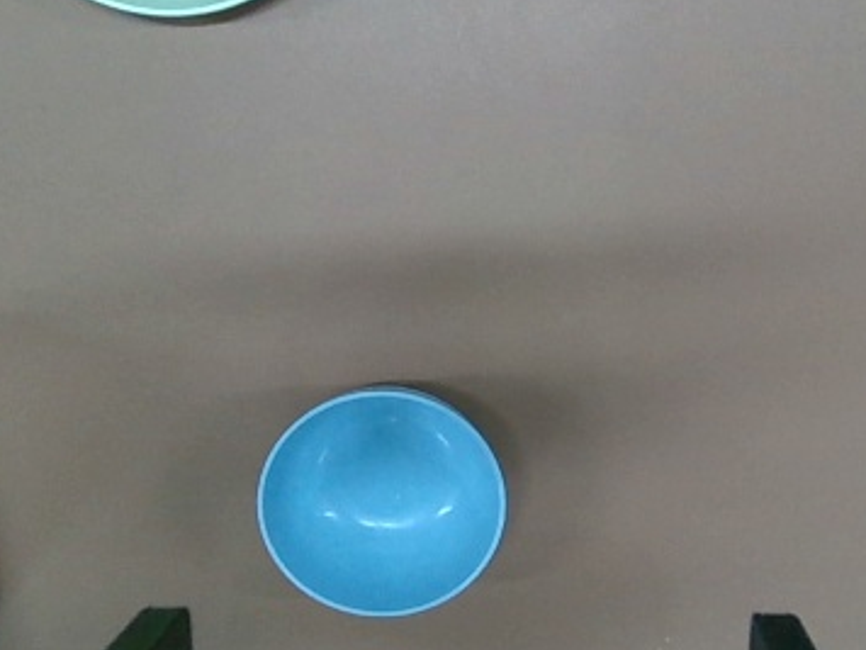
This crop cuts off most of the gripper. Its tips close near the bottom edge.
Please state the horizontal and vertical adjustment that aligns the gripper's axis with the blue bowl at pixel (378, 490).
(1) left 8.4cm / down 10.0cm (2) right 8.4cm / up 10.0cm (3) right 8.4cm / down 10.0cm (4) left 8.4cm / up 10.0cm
(1)

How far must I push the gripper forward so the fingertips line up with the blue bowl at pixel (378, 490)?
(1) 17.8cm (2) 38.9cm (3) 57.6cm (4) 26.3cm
(2)

